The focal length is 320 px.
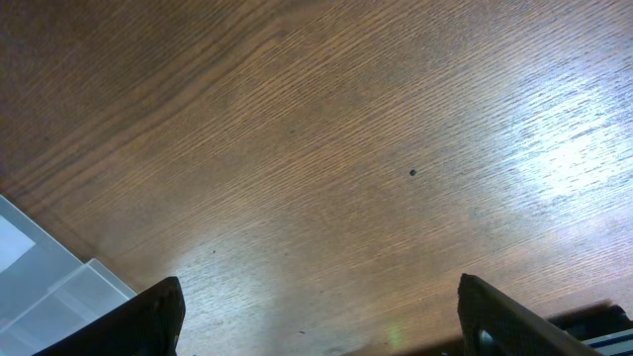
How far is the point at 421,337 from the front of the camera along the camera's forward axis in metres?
0.30

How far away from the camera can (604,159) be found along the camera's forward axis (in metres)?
0.21

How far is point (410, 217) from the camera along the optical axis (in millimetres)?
245

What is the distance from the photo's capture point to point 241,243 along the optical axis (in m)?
0.27

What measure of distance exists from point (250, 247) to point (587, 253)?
0.27m

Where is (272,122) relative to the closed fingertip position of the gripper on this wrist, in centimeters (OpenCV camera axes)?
(-2.8, -7.3, 12.7)

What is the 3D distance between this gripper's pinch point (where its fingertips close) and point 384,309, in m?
0.22

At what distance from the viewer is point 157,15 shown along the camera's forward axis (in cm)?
19.9

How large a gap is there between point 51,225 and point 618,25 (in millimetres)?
438

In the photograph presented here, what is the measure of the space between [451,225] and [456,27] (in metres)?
0.14

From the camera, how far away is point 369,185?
0.24 meters

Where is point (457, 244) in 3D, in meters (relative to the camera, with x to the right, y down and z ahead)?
(0.113, 0.054, 0.252)

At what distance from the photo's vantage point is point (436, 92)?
203 mm

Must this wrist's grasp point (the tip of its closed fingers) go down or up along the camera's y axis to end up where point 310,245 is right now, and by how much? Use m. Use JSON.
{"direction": "down", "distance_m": 0.022}

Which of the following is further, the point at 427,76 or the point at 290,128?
the point at 290,128

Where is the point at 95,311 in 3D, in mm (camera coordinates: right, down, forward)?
(-202, 125, 294)

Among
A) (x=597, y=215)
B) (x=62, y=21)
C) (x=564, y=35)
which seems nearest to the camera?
(x=564, y=35)

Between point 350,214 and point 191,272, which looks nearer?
point 350,214

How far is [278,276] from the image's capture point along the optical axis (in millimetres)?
284

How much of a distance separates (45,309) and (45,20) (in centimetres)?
21.9

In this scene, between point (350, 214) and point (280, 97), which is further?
point (350, 214)

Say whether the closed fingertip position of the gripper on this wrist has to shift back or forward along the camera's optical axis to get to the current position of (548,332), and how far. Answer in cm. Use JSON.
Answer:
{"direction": "back", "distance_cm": 3.2}

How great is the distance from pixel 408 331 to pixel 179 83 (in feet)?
0.94

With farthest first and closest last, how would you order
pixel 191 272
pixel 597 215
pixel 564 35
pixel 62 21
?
pixel 191 272 → pixel 597 215 → pixel 62 21 → pixel 564 35

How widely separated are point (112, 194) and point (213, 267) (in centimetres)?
10.4

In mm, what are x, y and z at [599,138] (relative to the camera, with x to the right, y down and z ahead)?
(186, -25, 206)

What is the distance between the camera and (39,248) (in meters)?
0.29
